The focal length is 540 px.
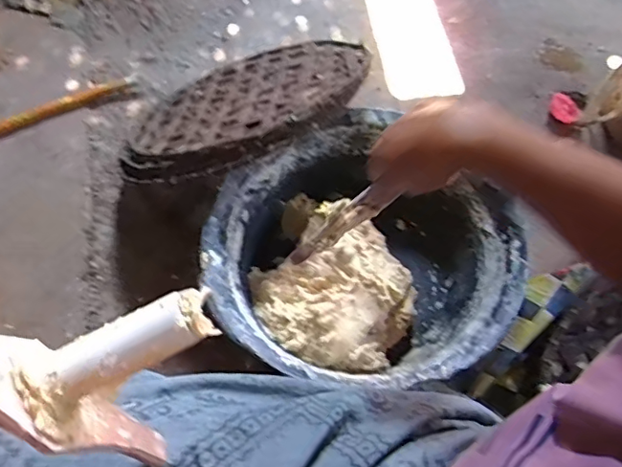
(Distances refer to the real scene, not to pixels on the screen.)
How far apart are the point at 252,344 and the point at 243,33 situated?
733 millimetres

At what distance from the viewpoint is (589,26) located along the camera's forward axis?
3.844ft

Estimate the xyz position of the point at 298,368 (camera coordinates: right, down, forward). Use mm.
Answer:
(-15, 162, 650)

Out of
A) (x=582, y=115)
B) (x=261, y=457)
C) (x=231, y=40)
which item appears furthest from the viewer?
(x=231, y=40)

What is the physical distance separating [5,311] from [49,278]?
8.0 cm

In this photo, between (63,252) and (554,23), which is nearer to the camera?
(63,252)

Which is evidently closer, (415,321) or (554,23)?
(415,321)

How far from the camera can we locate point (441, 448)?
0.45 metres

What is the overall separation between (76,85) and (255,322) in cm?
64.4

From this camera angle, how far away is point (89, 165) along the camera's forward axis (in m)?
0.97

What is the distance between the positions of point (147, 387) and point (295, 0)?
925 millimetres

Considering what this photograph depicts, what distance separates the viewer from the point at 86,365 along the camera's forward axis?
31.4 centimetres

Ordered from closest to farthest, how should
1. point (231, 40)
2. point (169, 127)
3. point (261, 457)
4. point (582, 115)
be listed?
point (261, 457) → point (169, 127) → point (582, 115) → point (231, 40)

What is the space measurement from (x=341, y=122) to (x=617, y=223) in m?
0.47

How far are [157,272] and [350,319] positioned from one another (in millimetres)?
337

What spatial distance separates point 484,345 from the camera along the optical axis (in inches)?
25.84

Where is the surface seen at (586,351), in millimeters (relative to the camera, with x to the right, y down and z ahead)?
(424, 182, 837)

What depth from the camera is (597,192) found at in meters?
0.42

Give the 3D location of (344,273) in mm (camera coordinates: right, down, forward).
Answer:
(48, 56, 772)

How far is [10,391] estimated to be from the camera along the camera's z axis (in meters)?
0.29

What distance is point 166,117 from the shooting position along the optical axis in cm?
93.7

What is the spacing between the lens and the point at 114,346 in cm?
31.4

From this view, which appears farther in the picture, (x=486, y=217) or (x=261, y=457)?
(x=486, y=217)
